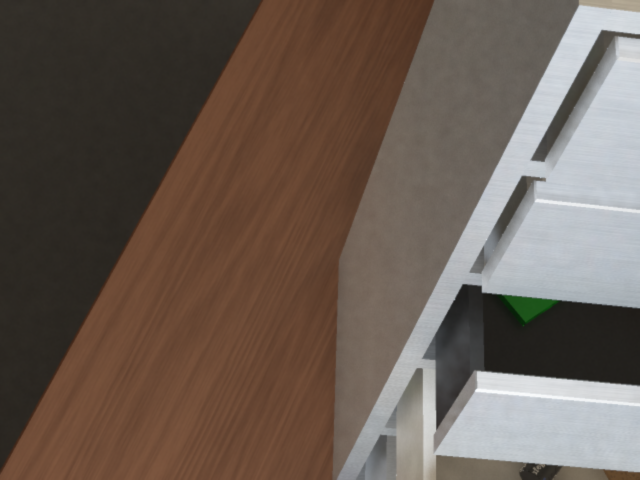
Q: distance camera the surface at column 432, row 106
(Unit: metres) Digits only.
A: 0.867
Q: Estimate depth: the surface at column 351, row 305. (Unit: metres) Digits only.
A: 1.106
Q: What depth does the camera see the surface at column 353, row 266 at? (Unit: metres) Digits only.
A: 1.116
